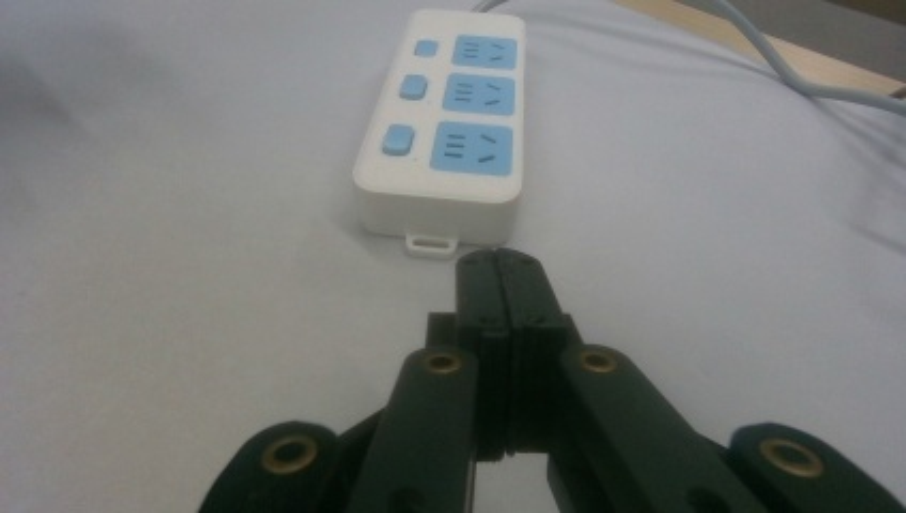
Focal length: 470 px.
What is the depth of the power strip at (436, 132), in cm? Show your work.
Actual size ≈ 7.1 cm
Endpoints: (367, 131), (523, 134)
Size in pixels = √((523 − 367)² + (134 − 131)²) = 156 px
Distance = focal length × actual size ÷ size in pixels = 470 × 7.1 ÷ 156 = 21.4 cm
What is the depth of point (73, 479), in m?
0.145
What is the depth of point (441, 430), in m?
0.058
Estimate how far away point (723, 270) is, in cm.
20.7
